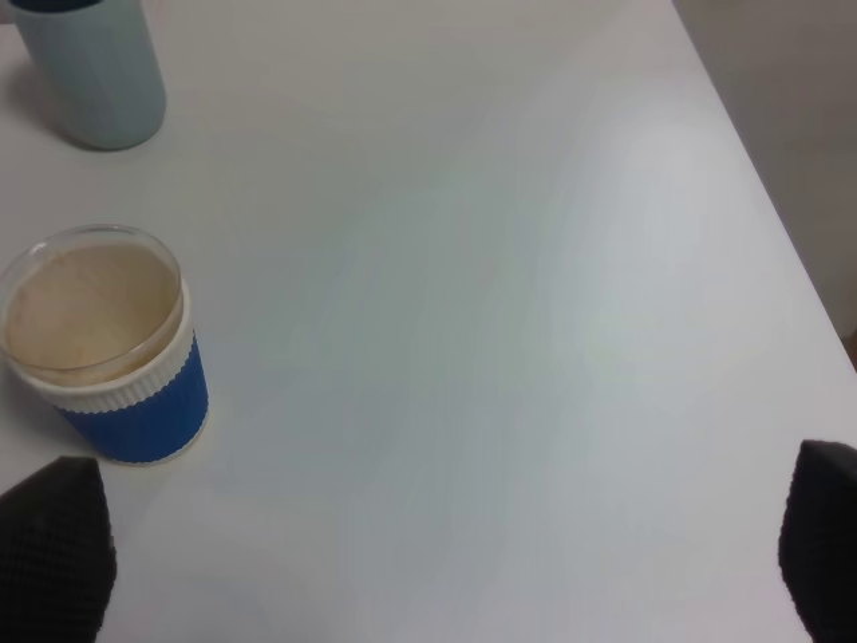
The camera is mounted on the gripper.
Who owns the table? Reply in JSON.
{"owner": null, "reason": "can't tell from the photo"}

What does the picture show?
A mostly empty white tabletop with two cups on the left side, seen between two dark gripper fingers.

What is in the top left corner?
It is a plain grey-blue cup, partly cut off by the edge of the picture.

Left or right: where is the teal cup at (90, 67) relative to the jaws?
left

